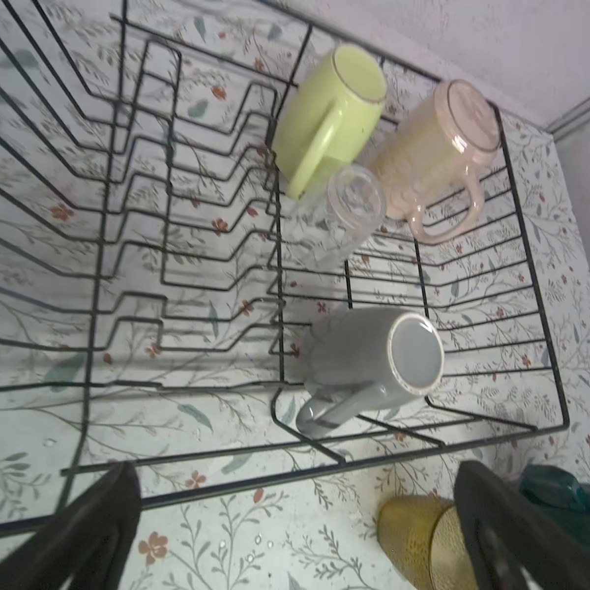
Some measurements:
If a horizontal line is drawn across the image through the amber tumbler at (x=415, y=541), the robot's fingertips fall above it.
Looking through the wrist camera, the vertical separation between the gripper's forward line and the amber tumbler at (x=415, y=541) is 0.195m down.
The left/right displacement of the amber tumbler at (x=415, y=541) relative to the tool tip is 0.086m right.
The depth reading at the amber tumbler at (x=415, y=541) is 0.261m.
